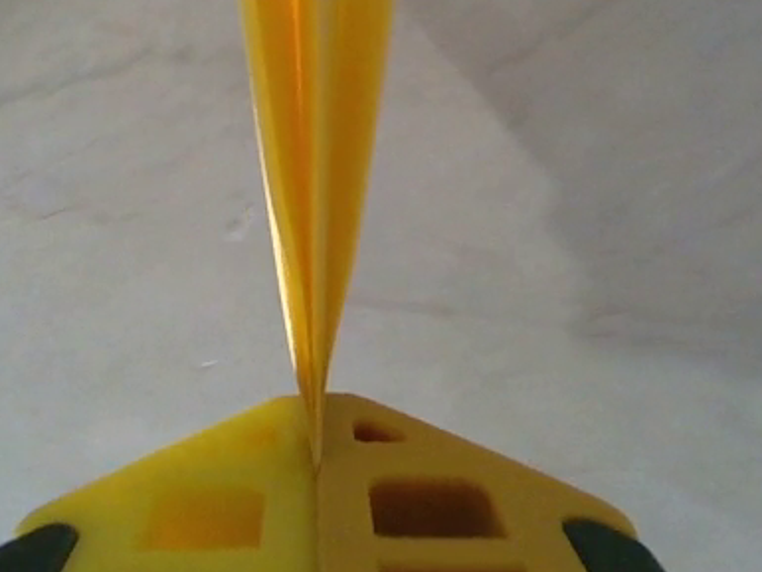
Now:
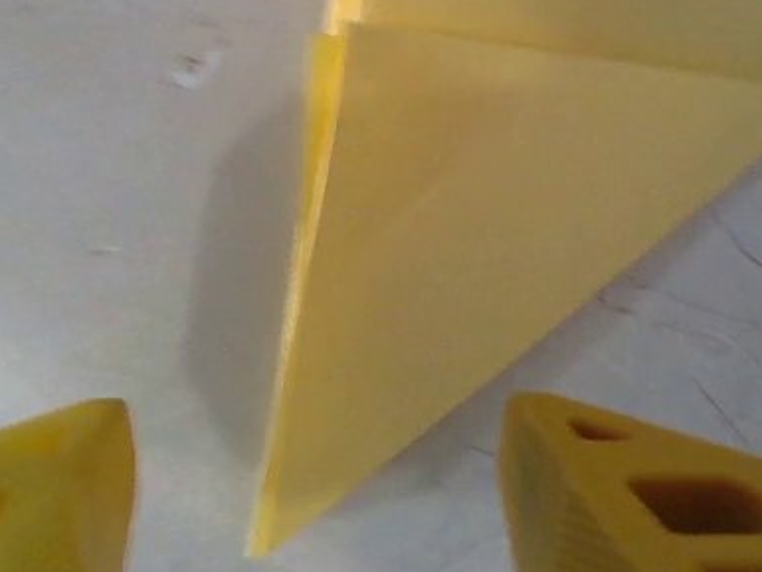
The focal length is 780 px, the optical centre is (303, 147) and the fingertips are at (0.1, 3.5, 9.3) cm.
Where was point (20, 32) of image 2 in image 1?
[129, 232]
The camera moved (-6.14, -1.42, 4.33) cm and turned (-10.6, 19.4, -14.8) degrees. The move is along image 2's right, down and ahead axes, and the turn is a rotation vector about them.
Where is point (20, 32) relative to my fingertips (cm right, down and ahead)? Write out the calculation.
Same point in image 1: (129, 232)
Lens distortion: small
With the camera's turn undone = (129, 232) rotated by (10.6, -19.4, 14.8) degrees = (-182, -3)
Shift in x = -182 - 20 = -202 px
Pixels from centre = -182 - 303 = -485 px
Depth = (focal length * move right - pixels from centre * move ahead) / shift = (780 * (-6.14) - (-485) * 4.33) / (-202) = (-4789.2 - (-2100.05)) / (-202) = -2689.15 / (-202) = 13.3 cm
Right of the camera = (x - centre x) * depth / focal length = (20 - 303) * 13.3 / 780 = -4.8 cm
Down from the camera = (y - centre y) * depth / focal length = (32 - 147) * 13.3 / 780 = -2.0 cm
Offset = (right, down, depth) - fingertips = (-4.8, -2.0, 13.3) - (0.1, 3.5, 9.3) = (-4.9, -5.5, 4.0) cm
Between the fingers? no
